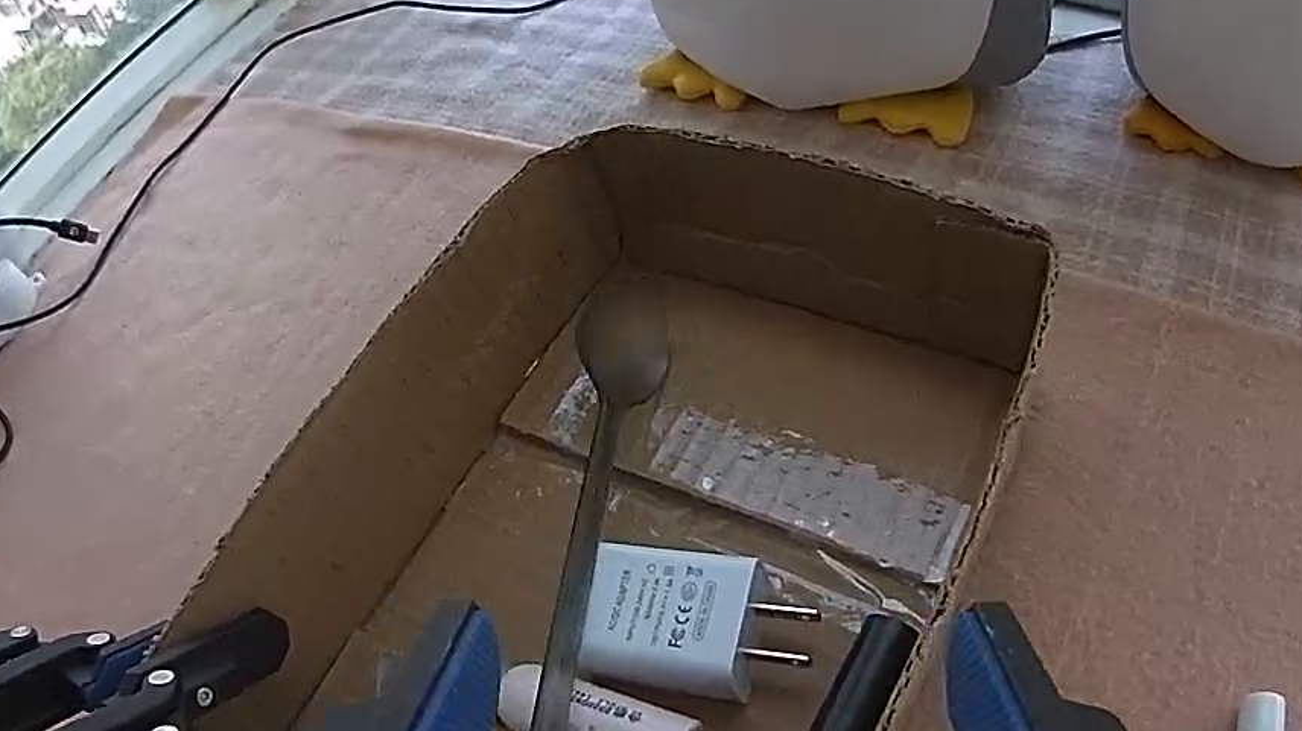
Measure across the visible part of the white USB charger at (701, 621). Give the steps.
Physical span ≈ 3.6 cm
Endpoints: (690, 691), (713, 553)
Apparent span = √((713 − 690)² + (691 − 553)²) = 140 px
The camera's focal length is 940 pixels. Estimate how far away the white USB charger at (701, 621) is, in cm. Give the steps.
Distance from the camera = focal length × physical span ÷ apparent span = 940 × 3.6 ÷ 140 = 24.2 cm
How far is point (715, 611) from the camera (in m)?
0.230
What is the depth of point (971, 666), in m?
0.106
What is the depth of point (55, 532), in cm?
32.4
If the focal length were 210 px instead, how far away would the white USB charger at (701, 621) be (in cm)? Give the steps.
Distance from the camera = focal length × physical span ÷ apparent span = 210 × 3.6 ÷ 140 = 5.4 cm
